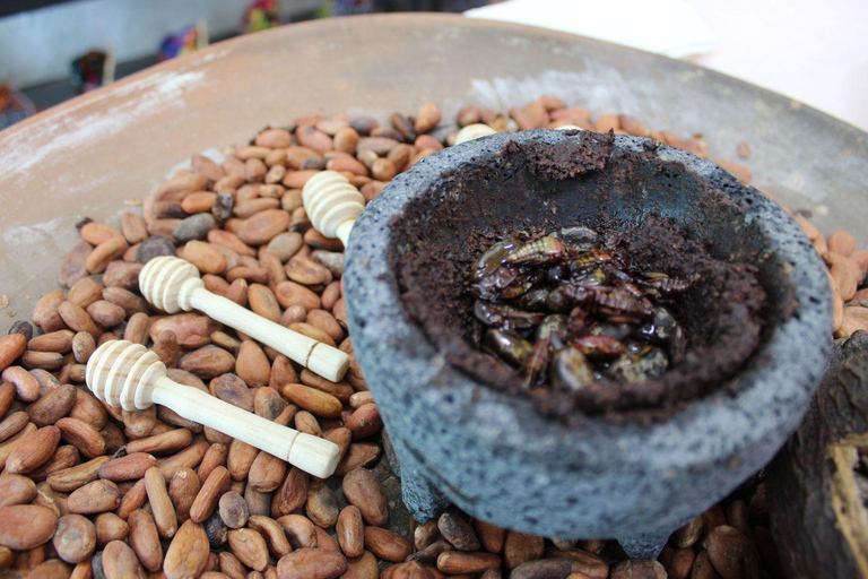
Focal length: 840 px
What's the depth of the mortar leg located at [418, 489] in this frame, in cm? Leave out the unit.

33.8

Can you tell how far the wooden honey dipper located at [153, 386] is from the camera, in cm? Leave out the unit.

37.4

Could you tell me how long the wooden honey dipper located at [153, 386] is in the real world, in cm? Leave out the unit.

11.6

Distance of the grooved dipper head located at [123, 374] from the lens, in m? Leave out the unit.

0.364

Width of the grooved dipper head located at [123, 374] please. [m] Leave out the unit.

0.028

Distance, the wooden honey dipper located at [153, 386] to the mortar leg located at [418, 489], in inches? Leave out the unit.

5.1

